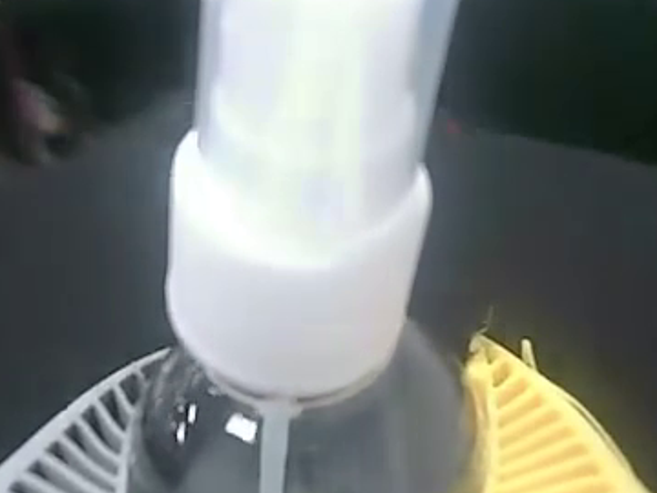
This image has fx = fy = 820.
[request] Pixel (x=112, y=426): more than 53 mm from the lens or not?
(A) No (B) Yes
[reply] B
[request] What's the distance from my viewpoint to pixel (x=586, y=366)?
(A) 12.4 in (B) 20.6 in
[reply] A
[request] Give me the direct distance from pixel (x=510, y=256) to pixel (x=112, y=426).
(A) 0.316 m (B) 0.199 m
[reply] A
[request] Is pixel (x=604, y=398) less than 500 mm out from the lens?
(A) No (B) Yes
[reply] B
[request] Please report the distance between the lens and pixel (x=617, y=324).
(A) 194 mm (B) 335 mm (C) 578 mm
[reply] B
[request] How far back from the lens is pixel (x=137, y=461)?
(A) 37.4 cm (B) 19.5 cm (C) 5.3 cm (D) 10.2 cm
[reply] D
